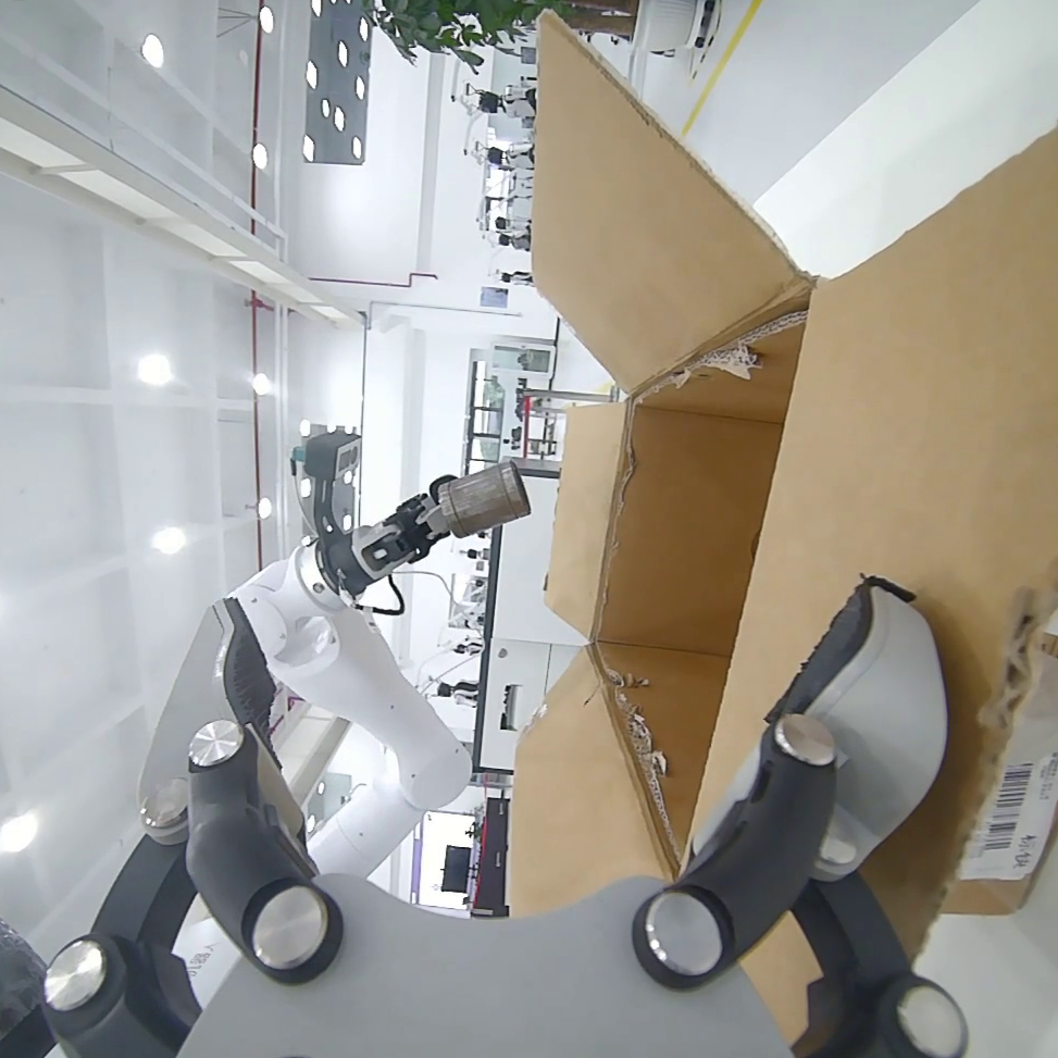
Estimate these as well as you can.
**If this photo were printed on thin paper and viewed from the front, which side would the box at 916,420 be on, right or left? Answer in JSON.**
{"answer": "right"}

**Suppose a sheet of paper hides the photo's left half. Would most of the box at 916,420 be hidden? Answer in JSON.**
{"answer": "no"}

